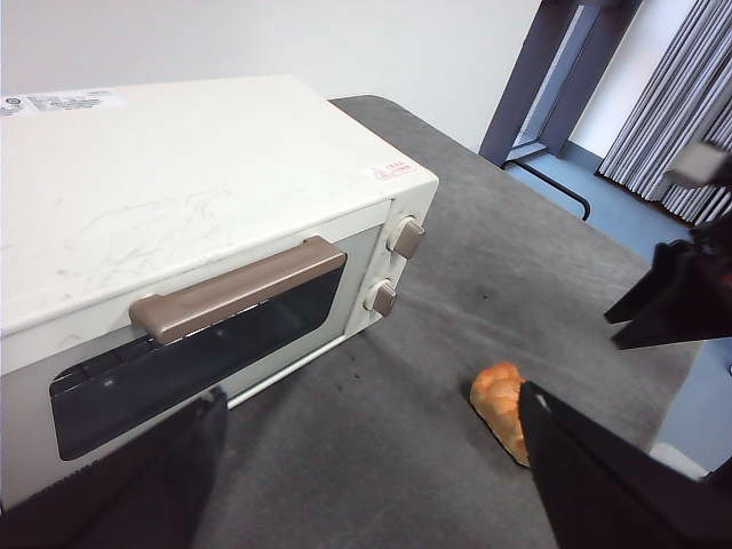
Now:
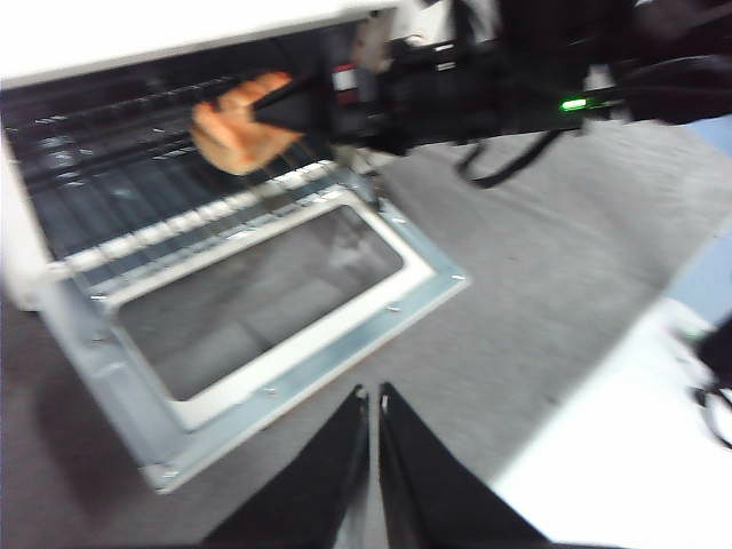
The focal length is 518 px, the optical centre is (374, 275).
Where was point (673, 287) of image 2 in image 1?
[663, 430]
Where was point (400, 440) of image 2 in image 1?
on the gripper
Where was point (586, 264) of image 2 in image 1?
hidden
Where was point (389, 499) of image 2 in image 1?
on the gripper
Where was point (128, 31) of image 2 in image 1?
[146, 265]
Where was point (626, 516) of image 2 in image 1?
out of view
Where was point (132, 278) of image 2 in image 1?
hidden
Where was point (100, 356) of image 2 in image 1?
out of view
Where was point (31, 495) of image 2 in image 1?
out of view
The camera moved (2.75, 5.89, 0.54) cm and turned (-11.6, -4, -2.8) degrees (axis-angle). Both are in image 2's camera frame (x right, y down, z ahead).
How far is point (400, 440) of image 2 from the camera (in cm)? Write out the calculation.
Match in image 1: it moves with the camera, so can't triangulate
Depth by eye: about 8.9 cm
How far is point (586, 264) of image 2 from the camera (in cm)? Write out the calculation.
Match in image 1: hidden, so can't triangulate
Depth by eye: about 57.8 cm
